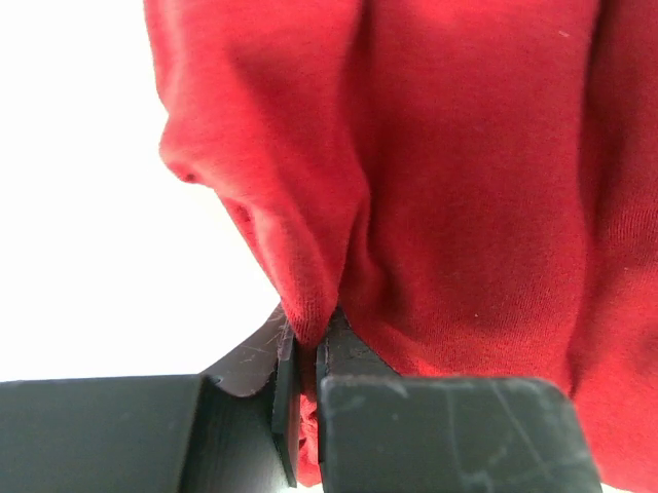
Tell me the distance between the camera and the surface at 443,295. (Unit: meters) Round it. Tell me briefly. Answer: About 0.13 m from the camera.
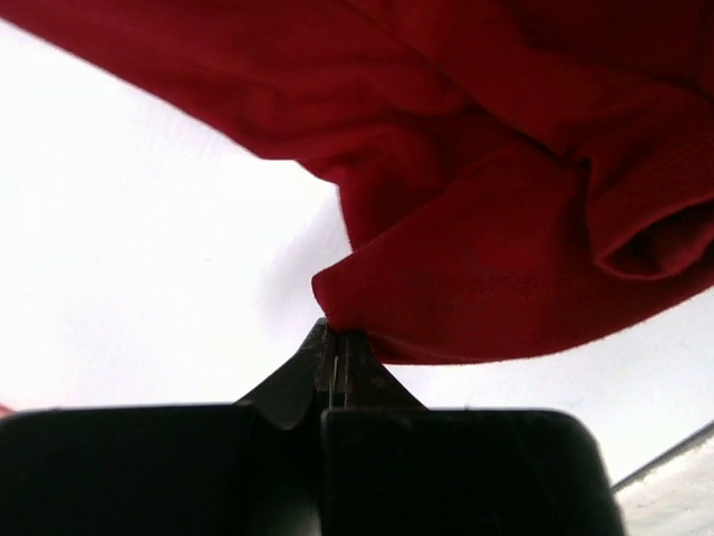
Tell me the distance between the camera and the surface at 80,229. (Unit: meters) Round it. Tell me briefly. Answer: About 0.24 m from the camera.
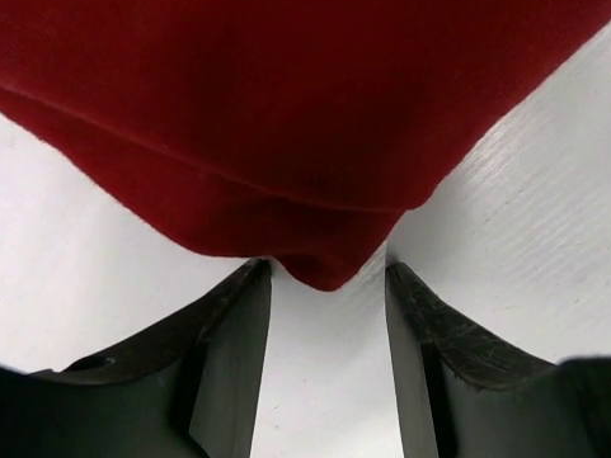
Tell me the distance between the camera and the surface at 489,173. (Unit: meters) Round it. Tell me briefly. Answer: About 0.13 m from the camera.
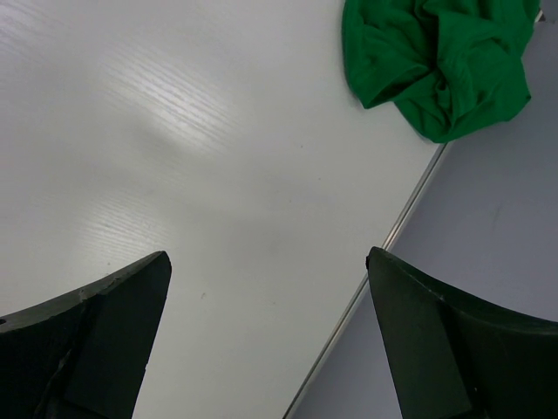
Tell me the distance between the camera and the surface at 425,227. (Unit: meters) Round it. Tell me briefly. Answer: About 0.45 m from the camera.
